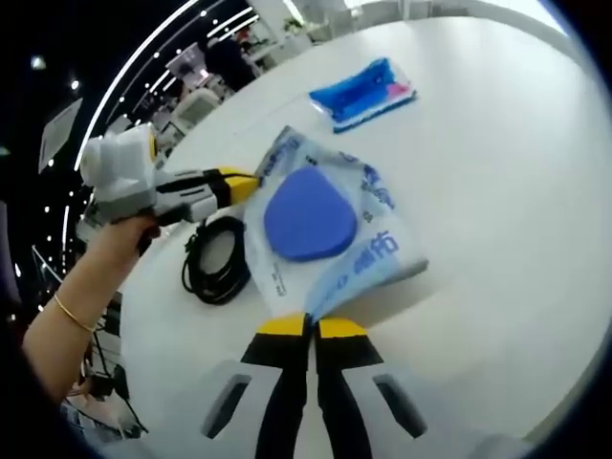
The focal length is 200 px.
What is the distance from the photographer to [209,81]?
2196mm

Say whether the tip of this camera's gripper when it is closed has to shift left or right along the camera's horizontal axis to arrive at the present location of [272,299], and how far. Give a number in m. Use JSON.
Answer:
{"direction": "left", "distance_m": 0.041}

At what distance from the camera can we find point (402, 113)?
0.641ft

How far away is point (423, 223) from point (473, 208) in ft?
0.146

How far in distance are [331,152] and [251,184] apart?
0.316 feet

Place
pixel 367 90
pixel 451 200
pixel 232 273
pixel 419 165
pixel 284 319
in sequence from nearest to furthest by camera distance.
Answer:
pixel 284 319 → pixel 451 200 → pixel 419 165 → pixel 232 273 → pixel 367 90

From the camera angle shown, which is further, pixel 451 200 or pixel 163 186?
pixel 163 186

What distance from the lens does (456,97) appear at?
0.552 feet

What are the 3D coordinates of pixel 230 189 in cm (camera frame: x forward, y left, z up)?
(20.0, 8.4, 3.8)

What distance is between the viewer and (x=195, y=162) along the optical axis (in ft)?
1.517

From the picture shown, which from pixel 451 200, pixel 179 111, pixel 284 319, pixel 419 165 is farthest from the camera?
pixel 179 111

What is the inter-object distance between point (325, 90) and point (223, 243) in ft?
0.763

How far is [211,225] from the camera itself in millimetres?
232

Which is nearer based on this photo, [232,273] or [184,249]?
[232,273]

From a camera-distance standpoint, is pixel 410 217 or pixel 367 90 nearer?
pixel 410 217

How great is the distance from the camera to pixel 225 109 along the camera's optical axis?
65.9 centimetres

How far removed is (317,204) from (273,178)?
0.080 meters

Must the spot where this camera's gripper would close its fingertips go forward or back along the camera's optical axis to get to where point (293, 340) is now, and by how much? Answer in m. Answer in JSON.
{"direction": "back", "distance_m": 0.050}

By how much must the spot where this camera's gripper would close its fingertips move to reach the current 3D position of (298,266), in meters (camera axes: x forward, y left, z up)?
(0.020, 0.020, 0.025)

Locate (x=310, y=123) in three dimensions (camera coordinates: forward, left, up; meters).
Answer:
(0.269, 0.000, 0.148)

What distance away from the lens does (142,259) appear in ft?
1.213

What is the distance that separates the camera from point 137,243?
6.56 inches

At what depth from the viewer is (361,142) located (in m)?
0.200

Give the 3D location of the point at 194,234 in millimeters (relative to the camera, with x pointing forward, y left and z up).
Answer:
(237, 153, -12)

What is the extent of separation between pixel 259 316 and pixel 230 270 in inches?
2.16

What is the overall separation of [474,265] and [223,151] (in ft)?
1.470

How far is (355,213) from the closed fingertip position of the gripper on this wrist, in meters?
0.071
